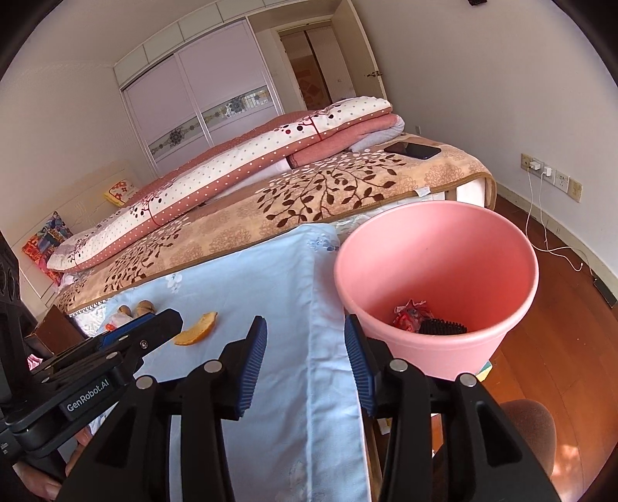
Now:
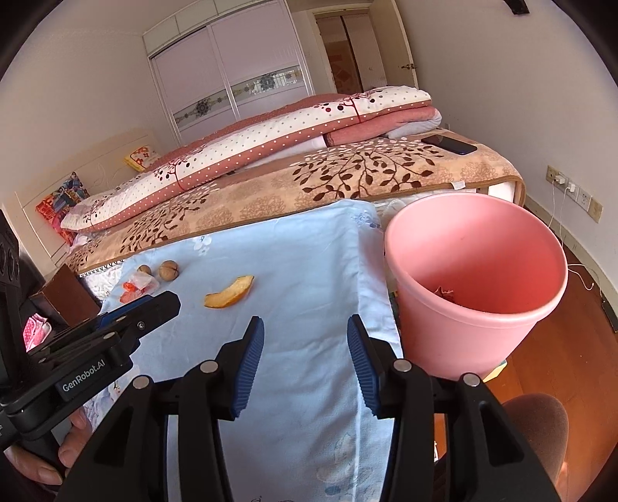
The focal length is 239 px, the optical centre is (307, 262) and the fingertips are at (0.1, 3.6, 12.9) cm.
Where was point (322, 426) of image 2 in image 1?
[279, 453]
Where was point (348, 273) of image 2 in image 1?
[301, 303]
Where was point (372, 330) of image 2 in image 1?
[322, 360]
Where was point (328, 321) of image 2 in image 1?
[283, 352]
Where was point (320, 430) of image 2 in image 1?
[277, 456]
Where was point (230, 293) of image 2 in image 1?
[197, 330]
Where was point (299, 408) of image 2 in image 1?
[259, 436]
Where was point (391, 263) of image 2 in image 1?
[338, 292]
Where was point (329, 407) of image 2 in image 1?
[284, 435]
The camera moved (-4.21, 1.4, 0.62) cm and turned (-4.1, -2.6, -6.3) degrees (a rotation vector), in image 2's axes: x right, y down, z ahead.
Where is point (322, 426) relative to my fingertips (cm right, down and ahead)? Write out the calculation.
In image 1: (279, 453)
Lens distortion: too large to triangulate
Depth ≈ 14.5 cm
Right of the camera ≈ 1.2 cm
Down from the camera ≈ 12.1 cm
Offset = (right, down, depth) − fingertips = (1.2, 12.1, 14.5) − (0.1, 3.6, 12.9) = (1.1, 8.5, 1.6) cm
Between the fingers? no
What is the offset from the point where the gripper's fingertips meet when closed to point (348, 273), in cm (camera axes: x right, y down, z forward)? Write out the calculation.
In image 1: (301, 303)
Lens distortion: small
Corrected for the turn = (301, 303) rotated by (4.1, 2.6, 6.3) degrees = (308, 285)
Disparity in x = 308 − 348 = -40 px
Pixels from centre = 308 − 307 = 1 px
Depth = (focal length × move right − pixels from centre × move ahead) ÷ disparity = (239 × (-4.21) − 1 × 0.62) ÷ (-40) = (-1006.19 − 0.62) ÷ (-40) = -1006.81 ÷ (-40) = 25.2 cm
Right of the camera ≈ 4.5 cm
Down from the camera ≈ 1.2 cm
Offset = (right, down, depth) − fingertips = (4.5, 1.2, 25.2) − (0.1, 3.6, 12.9) = (4.4, -2.4, 12.3) cm
Between the fingers? no
